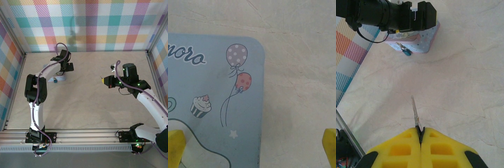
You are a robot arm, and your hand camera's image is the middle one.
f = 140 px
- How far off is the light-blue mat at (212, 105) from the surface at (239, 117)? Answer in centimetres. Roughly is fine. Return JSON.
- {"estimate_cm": 2}
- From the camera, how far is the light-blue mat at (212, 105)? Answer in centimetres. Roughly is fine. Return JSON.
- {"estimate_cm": 10}
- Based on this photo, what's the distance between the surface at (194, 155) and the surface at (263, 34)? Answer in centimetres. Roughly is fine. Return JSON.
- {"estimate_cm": 15}
